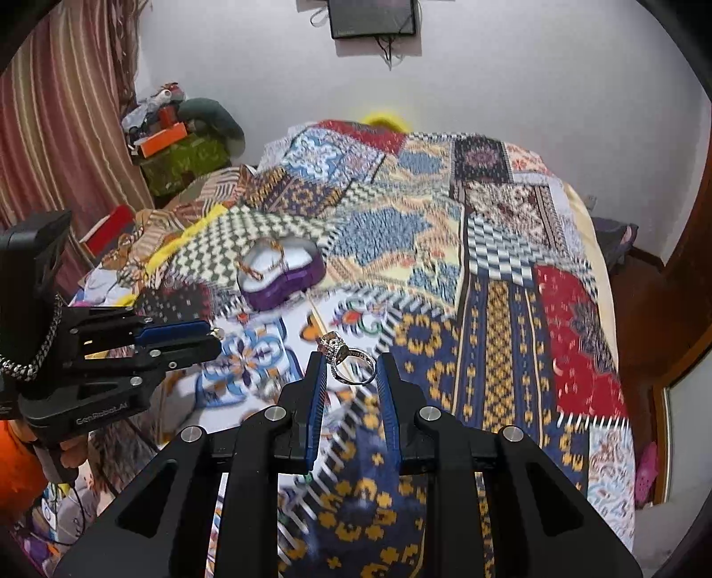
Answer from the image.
[request] Depth to pixel (365, 150), please. Reply in plain English.
[reply] About 62.1 cm from the camera.
[request] Find the real distance, not the image one, between pixel (505, 305) and pixel (519, 405). Reply in plain English.
[reply] They're about 11.8 cm apart.
[request] quick check: pixel (427, 180) or pixel (249, 321) closer to cam? Reply in plain English.
[reply] That's pixel (249, 321).
